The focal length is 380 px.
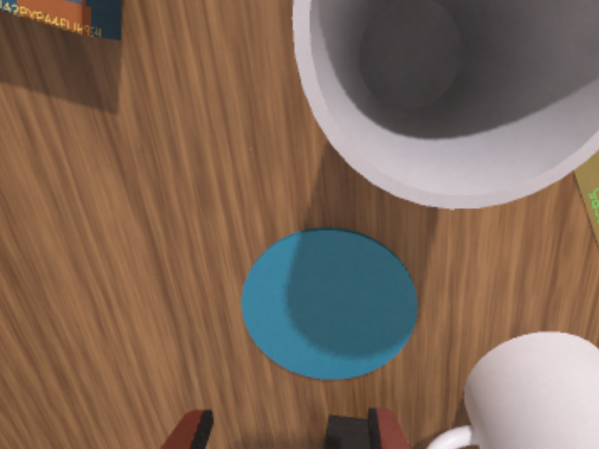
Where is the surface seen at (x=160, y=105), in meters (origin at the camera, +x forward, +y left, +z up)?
(0.176, 0.059, 0.051)

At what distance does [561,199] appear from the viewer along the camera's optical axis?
16.4 centimetres

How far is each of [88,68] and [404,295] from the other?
0.175 meters

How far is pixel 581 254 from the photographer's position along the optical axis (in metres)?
0.172

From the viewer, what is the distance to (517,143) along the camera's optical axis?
8.7 centimetres

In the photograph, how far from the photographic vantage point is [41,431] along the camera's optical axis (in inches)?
10.37

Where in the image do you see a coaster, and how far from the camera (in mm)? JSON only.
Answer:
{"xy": [328, 303], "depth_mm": 196}

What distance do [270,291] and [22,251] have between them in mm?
128

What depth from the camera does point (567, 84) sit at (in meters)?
0.082

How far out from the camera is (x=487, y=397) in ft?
0.598

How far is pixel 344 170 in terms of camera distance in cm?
17.4

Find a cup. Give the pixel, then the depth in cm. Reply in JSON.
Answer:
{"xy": [480, 44], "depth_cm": 13.0}

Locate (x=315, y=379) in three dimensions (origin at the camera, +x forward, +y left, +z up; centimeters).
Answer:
(22.1, -1.0, -9.2)

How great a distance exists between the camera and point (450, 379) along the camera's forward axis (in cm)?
20.9
